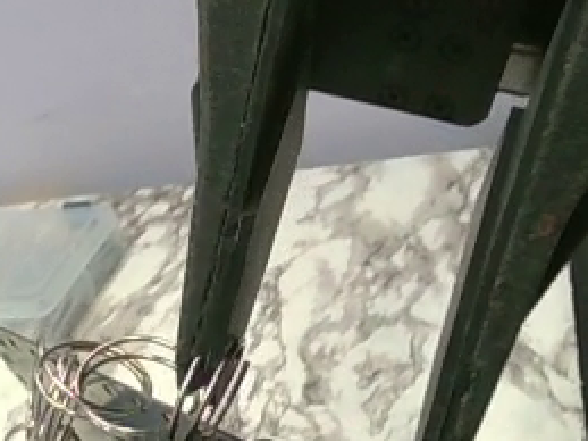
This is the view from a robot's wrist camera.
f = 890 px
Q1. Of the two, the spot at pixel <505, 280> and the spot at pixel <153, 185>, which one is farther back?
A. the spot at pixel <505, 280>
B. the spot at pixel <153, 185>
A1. B. the spot at pixel <153, 185>

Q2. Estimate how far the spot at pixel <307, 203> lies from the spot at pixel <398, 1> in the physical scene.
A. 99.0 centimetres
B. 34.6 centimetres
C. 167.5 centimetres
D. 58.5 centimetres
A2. D. 58.5 centimetres

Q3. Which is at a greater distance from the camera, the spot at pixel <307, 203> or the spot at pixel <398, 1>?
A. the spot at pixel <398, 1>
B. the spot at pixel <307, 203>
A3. B. the spot at pixel <307, 203>

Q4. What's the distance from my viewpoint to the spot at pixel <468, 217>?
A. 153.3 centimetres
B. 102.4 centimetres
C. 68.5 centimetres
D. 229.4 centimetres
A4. C. 68.5 centimetres

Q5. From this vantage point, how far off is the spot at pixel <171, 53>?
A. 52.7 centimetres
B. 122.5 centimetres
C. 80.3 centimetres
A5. C. 80.3 centimetres

